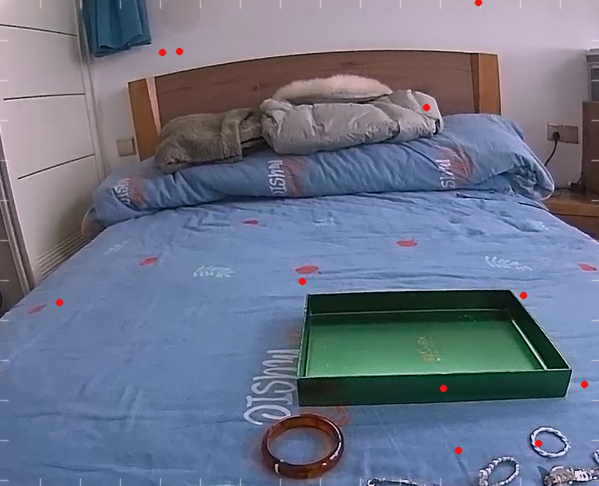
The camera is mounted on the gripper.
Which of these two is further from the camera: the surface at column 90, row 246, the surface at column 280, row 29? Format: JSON {"estimate": "surface at column 280, row 29"}
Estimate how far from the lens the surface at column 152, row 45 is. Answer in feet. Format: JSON {"estimate_ft": 6.3}
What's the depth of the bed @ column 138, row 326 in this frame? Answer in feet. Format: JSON {"estimate_ft": 2.3}
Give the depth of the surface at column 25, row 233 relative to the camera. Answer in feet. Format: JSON {"estimate_ft": 4.7}
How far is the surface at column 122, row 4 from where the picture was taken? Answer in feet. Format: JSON {"estimate_ft": 5.8}
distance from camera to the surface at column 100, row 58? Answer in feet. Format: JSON {"estimate_ft": 6.3}
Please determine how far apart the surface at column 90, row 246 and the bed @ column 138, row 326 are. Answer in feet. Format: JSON {"estimate_ft": 2.3}
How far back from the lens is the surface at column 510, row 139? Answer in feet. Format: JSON {"estimate_ft": 5.0}
